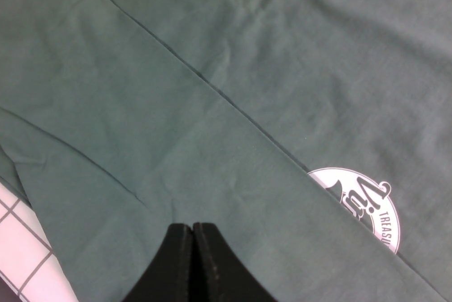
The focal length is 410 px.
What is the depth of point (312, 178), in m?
0.300
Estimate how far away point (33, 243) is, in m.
0.330
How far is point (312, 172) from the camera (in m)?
0.301
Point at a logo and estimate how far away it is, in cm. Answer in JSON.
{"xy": [362, 194], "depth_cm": 29.2}
